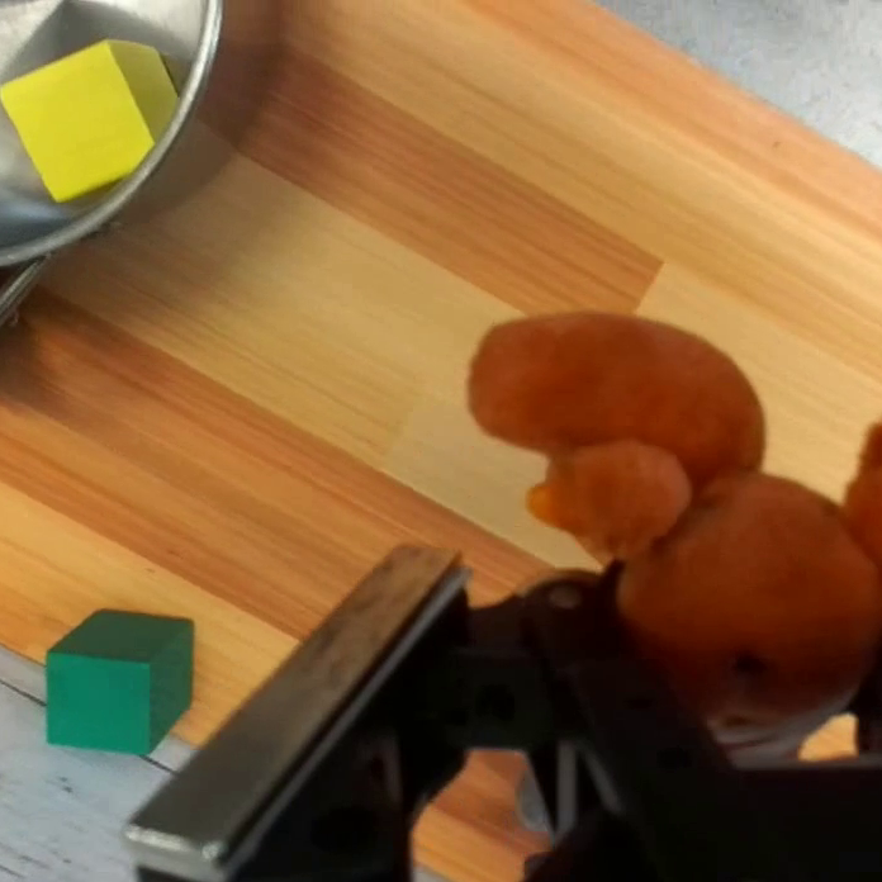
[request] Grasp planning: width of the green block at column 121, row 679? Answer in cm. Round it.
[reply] 4cm.
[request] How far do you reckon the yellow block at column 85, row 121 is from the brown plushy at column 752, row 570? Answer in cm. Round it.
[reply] 20cm.
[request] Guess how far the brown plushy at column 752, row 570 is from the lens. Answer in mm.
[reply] 124mm.
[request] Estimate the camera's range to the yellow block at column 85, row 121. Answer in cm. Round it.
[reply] 23cm.
